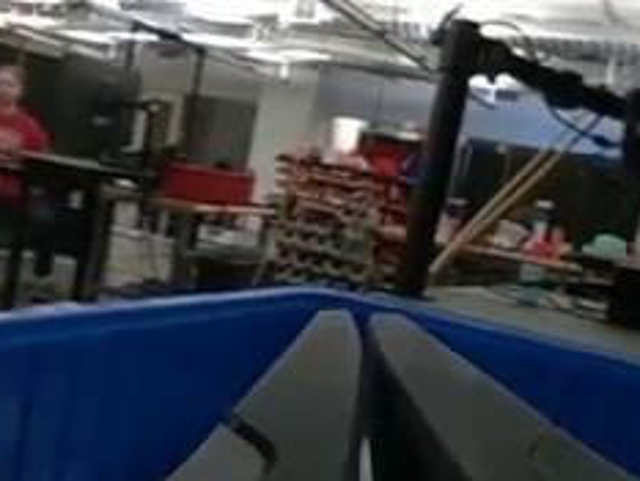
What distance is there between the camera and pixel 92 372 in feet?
1.545

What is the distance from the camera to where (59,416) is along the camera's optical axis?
452mm

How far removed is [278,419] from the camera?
0.249ft

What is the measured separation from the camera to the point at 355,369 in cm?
8.8

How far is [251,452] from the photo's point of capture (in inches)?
2.76

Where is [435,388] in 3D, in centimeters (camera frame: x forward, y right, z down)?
(8.4, 1.1, 1.4)

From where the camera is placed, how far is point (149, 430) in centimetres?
52.8

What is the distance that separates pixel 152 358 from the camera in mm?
519

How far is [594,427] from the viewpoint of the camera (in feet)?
1.717

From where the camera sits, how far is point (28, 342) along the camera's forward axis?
42.2 cm
